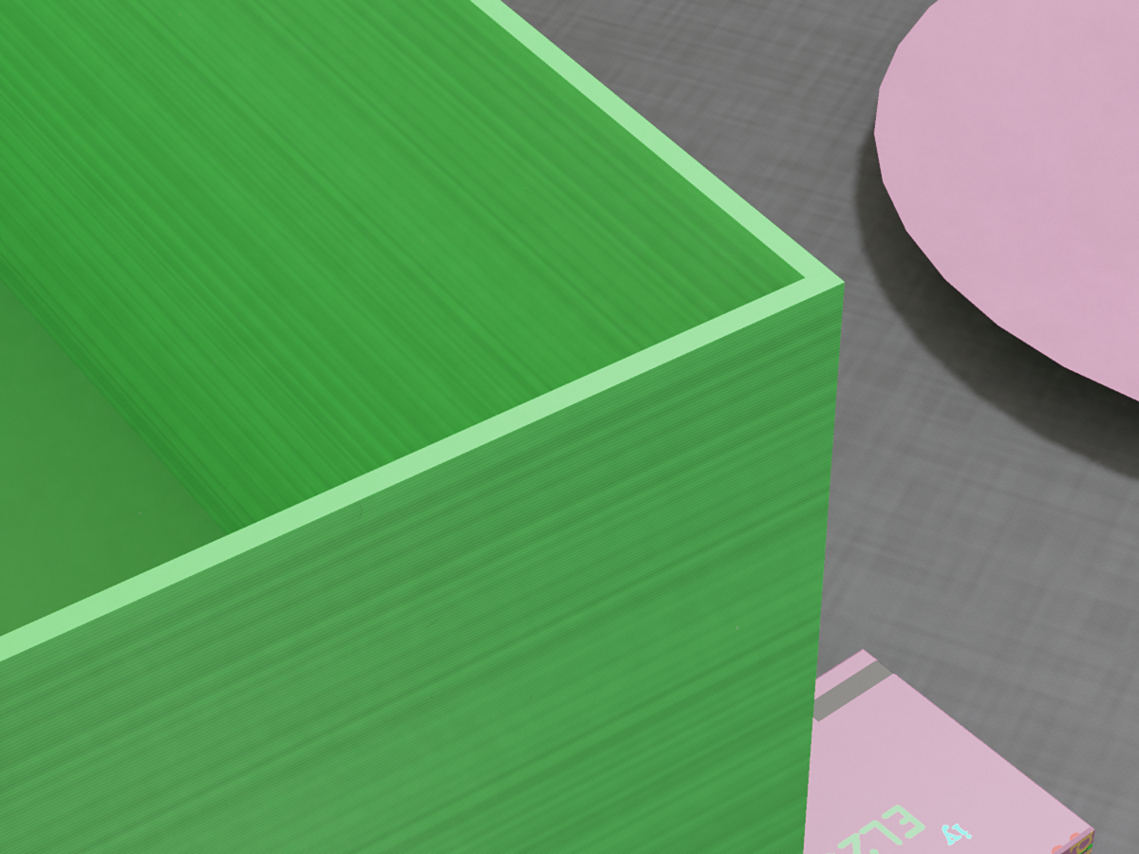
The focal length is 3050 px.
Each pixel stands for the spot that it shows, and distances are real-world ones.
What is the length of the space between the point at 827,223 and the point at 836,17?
0.103 m

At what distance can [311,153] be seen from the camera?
609mm

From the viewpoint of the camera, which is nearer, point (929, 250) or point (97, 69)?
point (97, 69)

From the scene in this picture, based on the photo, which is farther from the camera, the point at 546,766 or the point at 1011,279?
the point at 1011,279

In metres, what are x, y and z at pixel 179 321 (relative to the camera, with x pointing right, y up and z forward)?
(-0.091, 0.025, 0.712)

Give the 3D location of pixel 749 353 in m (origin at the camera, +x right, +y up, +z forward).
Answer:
(0.027, 0.011, 0.463)

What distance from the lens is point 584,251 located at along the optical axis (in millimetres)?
526

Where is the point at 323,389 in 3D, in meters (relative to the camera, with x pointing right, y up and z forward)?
(-0.053, 0.008, 0.653)

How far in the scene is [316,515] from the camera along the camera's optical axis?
1.402 ft

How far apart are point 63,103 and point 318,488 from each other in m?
0.120

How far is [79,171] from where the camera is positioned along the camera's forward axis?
73.1 cm

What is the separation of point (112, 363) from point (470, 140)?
0.793 feet

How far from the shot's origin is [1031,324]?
2.555 feet

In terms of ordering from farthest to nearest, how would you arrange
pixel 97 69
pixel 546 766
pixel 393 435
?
pixel 97 69, pixel 393 435, pixel 546 766

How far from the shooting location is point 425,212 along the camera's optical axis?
0.575 m

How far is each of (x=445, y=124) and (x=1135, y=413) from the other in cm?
28.7

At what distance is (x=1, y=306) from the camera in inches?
31.88

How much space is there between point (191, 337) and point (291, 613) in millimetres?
283

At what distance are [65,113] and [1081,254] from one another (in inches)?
10.89

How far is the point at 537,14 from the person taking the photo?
920 millimetres

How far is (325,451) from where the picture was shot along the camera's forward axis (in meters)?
0.666

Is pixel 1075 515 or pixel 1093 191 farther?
pixel 1093 191

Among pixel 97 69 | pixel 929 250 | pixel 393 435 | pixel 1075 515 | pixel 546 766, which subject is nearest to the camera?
pixel 546 766
